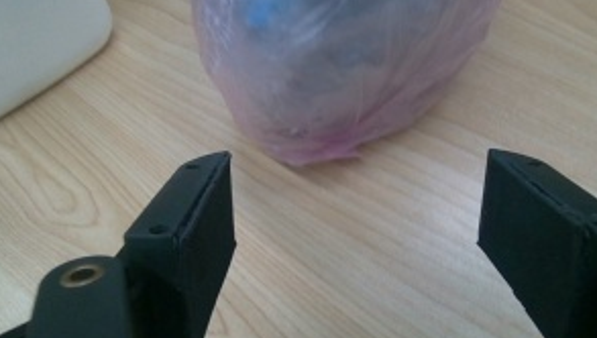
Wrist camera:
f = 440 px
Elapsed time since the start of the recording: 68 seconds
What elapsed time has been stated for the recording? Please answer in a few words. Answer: 68 seconds.
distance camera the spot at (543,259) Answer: Roughly 3.1 inches.
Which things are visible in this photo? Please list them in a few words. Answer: Translucent pinkish plastic bag, wood-grain surface, black gripper jaws, partial white object.
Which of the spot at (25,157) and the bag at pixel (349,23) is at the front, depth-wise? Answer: The nearer one is the bag at pixel (349,23).
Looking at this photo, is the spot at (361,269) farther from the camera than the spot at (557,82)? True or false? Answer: False
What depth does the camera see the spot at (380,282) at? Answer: Roughly 6.6 inches from the viewpoint.
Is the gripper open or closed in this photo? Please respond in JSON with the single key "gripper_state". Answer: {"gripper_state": "open"}
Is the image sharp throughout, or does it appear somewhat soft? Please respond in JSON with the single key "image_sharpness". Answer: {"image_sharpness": "somewhat soft"}
